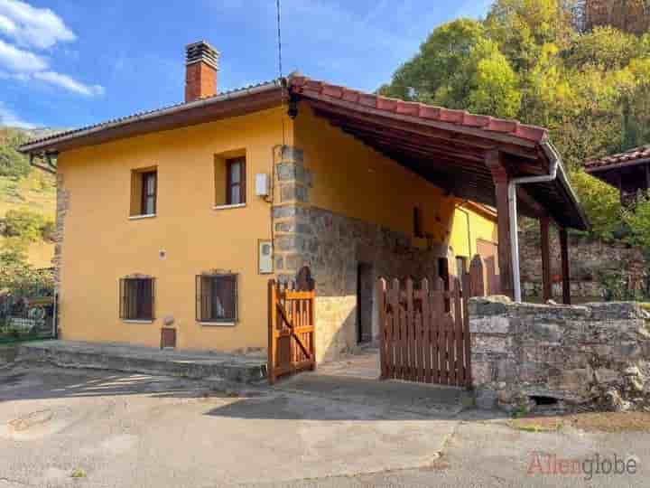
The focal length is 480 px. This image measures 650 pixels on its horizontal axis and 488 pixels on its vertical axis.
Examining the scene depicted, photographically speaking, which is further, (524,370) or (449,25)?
(449,25)

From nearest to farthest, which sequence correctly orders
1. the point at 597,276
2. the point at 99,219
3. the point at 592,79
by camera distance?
the point at 99,219, the point at 597,276, the point at 592,79

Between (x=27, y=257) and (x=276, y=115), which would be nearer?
(x=276, y=115)

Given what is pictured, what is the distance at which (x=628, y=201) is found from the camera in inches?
523

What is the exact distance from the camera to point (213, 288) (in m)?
8.72

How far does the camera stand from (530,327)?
201 inches

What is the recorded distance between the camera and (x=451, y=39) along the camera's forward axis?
1214 inches

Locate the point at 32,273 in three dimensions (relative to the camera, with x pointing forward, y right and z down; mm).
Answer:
(15828, -9651, 967)

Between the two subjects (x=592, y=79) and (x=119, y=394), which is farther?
(x=592, y=79)

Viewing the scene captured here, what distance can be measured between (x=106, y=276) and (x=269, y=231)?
4112 mm

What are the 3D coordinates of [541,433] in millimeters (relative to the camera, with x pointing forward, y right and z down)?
(4477, 2015, 1762)

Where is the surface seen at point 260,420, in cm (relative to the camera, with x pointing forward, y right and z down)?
(504, -68, 185)

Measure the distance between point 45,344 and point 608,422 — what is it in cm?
939

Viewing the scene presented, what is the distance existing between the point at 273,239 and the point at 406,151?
3481 millimetres

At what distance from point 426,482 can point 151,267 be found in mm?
7228

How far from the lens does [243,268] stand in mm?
8211

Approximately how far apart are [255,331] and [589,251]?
13.2 meters

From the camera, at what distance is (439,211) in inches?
567

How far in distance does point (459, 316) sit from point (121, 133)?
7.10m

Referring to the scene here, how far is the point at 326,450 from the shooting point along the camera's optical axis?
164 inches

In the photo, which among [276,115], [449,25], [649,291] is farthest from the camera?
[449,25]

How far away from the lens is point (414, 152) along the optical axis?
9281 millimetres

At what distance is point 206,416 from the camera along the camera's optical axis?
526 centimetres
